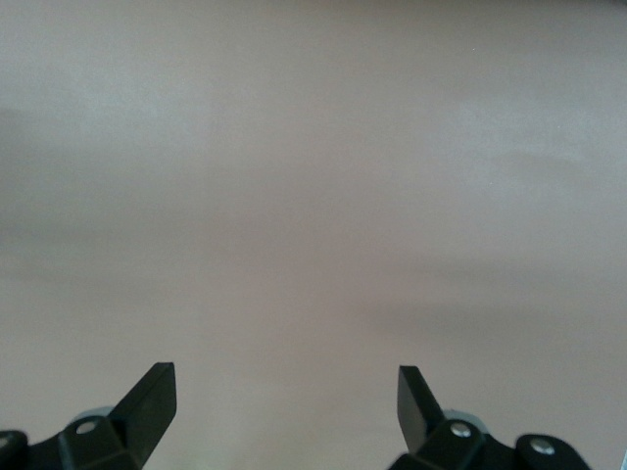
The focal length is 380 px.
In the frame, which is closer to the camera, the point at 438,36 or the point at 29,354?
the point at 438,36

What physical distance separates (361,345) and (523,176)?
0.360m

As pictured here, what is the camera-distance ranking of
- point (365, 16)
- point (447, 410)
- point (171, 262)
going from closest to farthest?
1. point (365, 16)
2. point (171, 262)
3. point (447, 410)

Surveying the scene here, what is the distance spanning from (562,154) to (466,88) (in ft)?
0.585

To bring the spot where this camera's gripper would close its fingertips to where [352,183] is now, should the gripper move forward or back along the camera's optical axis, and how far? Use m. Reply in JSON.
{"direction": "forward", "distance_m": 0.402}

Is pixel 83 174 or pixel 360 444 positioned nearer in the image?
pixel 83 174

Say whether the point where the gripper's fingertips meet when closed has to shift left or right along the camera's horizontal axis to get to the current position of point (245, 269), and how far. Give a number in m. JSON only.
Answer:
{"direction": "left", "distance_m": 0.098}

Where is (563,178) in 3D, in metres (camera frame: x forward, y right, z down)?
(0.571, 0.376, -0.088)

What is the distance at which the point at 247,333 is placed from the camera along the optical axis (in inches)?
23.68

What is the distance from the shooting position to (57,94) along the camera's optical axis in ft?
1.755

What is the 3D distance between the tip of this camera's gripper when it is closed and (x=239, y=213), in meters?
0.429

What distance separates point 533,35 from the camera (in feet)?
1.757

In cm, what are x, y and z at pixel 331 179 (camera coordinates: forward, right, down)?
(56.4, 2.3, -8.4)

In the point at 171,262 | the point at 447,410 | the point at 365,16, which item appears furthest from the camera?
the point at 447,410

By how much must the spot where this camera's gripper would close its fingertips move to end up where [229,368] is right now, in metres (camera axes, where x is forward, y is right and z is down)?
(0.447, -0.129, 0.154)

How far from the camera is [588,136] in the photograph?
0.561 m

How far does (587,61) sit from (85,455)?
2.318 feet

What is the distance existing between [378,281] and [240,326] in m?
0.229

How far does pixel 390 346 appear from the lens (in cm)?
61.0

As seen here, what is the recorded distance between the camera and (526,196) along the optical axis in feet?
1.884

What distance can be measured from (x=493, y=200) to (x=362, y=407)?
0.394 m

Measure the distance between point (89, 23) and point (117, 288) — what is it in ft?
1.250

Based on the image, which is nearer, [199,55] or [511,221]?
[199,55]

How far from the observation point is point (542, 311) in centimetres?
60.5

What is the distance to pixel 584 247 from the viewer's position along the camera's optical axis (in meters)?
0.589

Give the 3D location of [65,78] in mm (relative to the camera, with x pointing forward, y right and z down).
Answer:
(532, -355, -224)

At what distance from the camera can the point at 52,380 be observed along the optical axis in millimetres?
608
